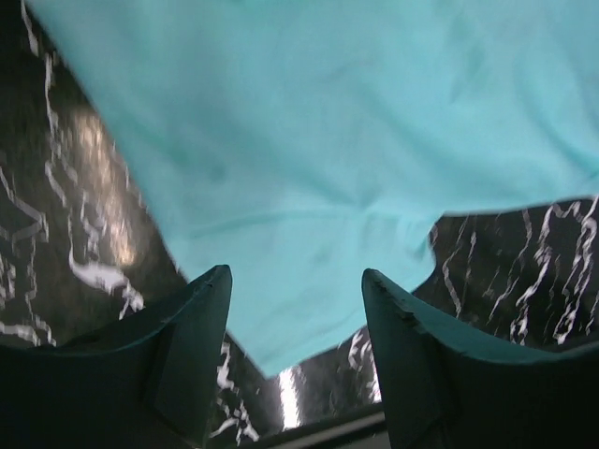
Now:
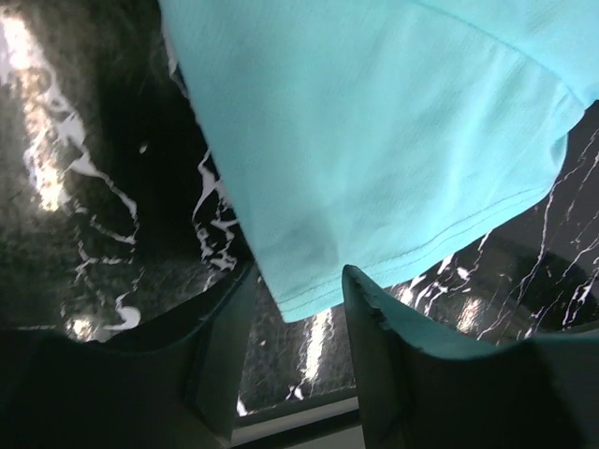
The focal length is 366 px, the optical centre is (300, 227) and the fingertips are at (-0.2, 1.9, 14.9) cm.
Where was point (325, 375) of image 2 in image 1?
[308, 409]
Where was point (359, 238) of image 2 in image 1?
[298, 325]
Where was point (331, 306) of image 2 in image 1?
[292, 366]
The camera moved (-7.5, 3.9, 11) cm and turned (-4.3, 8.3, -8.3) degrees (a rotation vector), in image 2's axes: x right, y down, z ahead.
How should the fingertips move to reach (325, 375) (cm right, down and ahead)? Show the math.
Match in image 1: (308, 409)
Lens distortion: small
Without the rotation = (308, 409) rotated by (4.3, -8.3, 8.3) degrees = (232, 373)
Shift in x = 232 - 325 = -93 px
Pixels from centre = 232 - 300 = -68 px
Depth = (focal length * move right - pixels from centre * move ahead) / shift = (366 * (-7.5) - (-68) * 11) / (-93) = (-2745 - (-748)) / (-93) = -1997 / (-93) = 21.5 cm
Right of the camera = (x - centre x) * depth / focal length = (325 - 300) * 21.5 / 366 = 1.5 cm
Down from the camera = (y - centre y) * depth / focal length = (375 - 227) * 21.5 / 366 = 8.7 cm
Offset = (right, down, depth) - fingertips = (1.5, 8.7, 21.5) - (-0.2, 1.9, 14.9) = (1.7, 6.8, 6.6) cm
Is that point where the fingertips would close? no
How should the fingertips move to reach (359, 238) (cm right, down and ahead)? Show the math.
Match in image 1: (298, 325)
Lens distortion: small
Without the rotation = (298, 325) rotated by (4.3, -8.3, 8.3) degrees = (233, 292)
Shift in x = 233 - 359 = -126 px
Pixels from centre = 233 - 300 = -67 px
Depth = (focal length * move right - pixels from centre * move ahead) / shift = (366 * (-7.5) - (-67) * 11) / (-126) = (-2745 - (-737)) / (-126) = -2008 / (-126) = 15.9 cm
Right of the camera = (x - centre x) * depth / focal length = (359 - 300) * 15.9 / 366 = 2.6 cm
Down from the camera = (y - centre y) * depth / focal length = (238 - 227) * 15.9 / 366 = 0.5 cm
Offset = (right, down, depth) - fingertips = (2.6, 0.5, 15.9) - (-0.2, 1.9, 14.9) = (2.8, -1.4, 1.0) cm
Is that point where the fingertips would close? no
